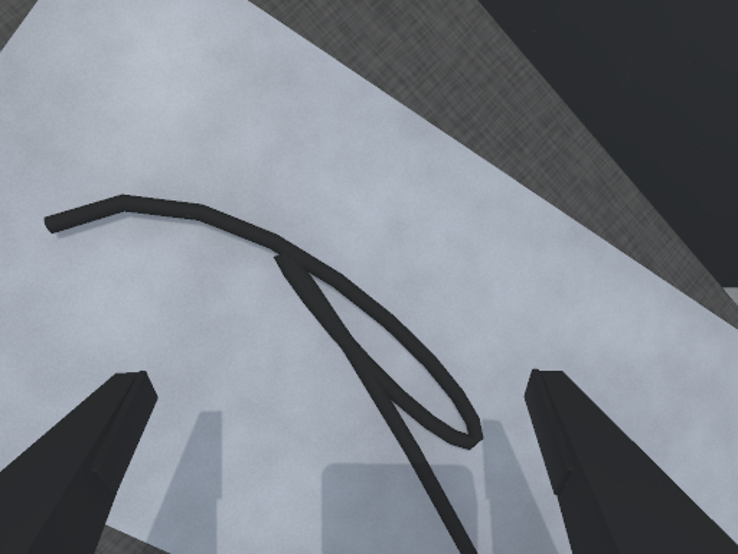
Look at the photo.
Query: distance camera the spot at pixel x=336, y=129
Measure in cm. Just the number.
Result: 19.7
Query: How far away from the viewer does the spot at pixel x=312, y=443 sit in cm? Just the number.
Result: 19.2
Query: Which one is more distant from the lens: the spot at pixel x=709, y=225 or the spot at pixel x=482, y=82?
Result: spot at pixel x=709, y=225
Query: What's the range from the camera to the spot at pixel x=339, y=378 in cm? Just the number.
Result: 19.5
